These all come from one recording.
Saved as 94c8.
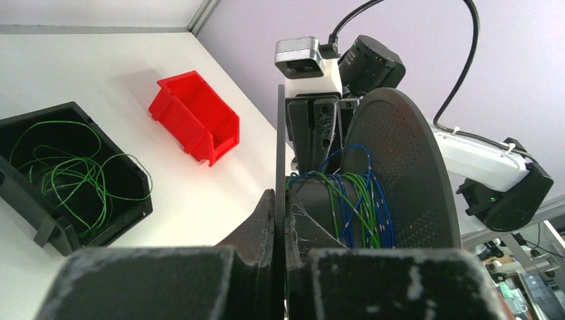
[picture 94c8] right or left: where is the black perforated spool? Right.
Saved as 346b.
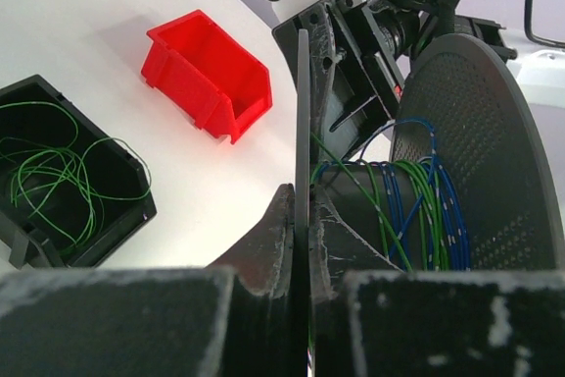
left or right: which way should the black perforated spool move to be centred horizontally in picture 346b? Left.
